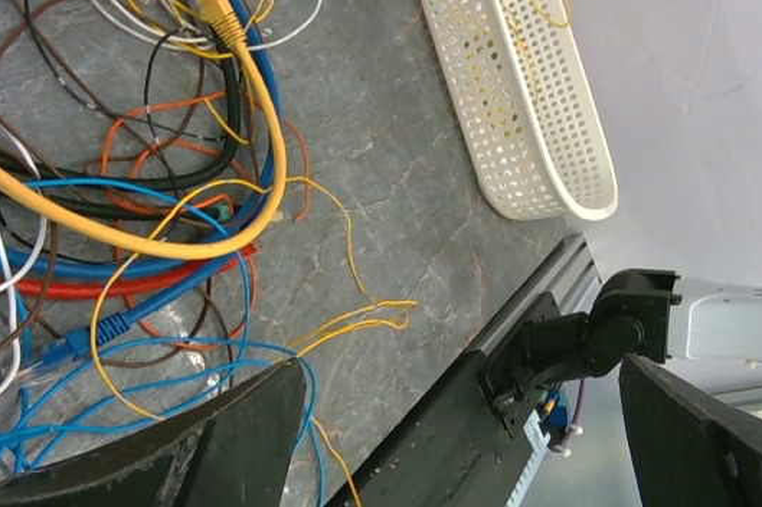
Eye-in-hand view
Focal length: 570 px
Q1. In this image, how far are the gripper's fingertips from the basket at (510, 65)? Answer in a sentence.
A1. The Euclidean distance from the gripper fingertips to the basket is 417 millimetres.

